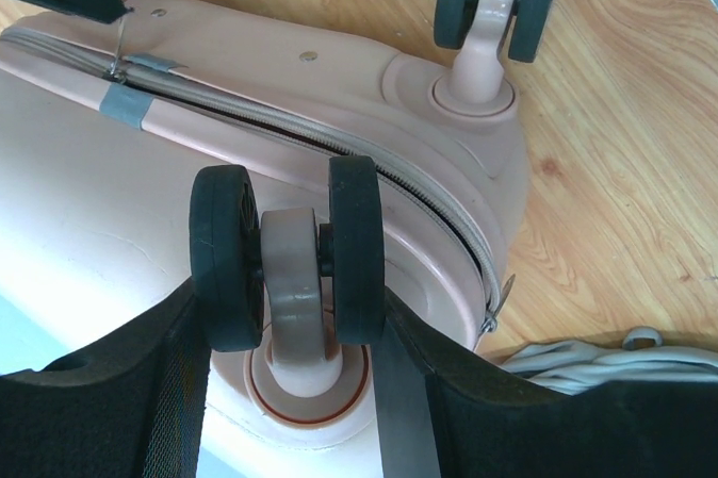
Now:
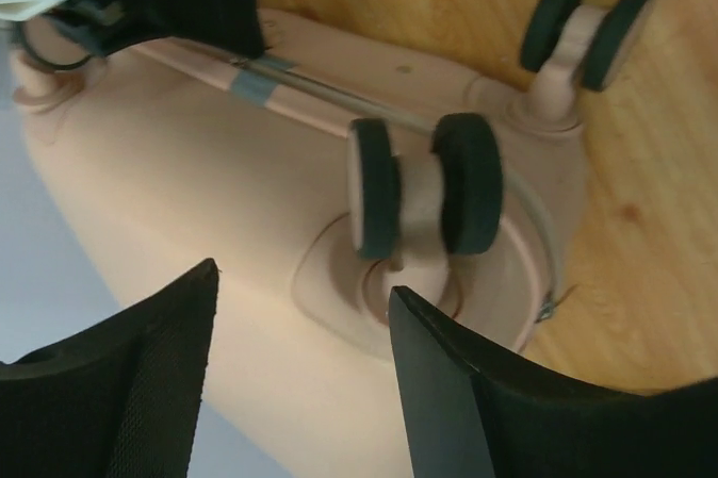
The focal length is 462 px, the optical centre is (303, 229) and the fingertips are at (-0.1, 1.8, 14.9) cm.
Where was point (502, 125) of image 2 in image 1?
[423, 119]
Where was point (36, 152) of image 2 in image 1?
out of view
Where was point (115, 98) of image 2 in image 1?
out of view
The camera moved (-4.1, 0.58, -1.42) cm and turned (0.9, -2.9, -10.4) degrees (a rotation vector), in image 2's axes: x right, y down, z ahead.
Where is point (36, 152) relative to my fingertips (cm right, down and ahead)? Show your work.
Same point in image 1: out of view, so can't triangulate
Estimated depth ≈ 31.9 cm
Right of the camera ≈ -18.6 cm
Down from the camera ≈ -5.4 cm
From the fingertips = (right, down, depth) - fingertips = (-18.6, -5.4, 31.9) - (-0.1, 1.8, 14.9) = (-18.5, -7.2, 17.0) cm
Between the fingers? no
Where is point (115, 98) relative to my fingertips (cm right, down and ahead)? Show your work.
Same point in image 1: out of view, so can't triangulate
Estimated depth ≈ 29.6 cm
Right of the camera = (x - centre x) × depth / focal length = (115 - 303) × 29.6 / 462 = -12.0 cm
Down from the camera = (y - centre y) × depth / focal length = (98 - 229) × 29.6 / 462 = -8.4 cm
From the fingertips = (right, down, depth) - fingertips = (-12.0, -8.4, 29.6) - (-0.1, 1.8, 14.9) = (-11.9, -10.2, 14.7) cm
Between the fingers? no
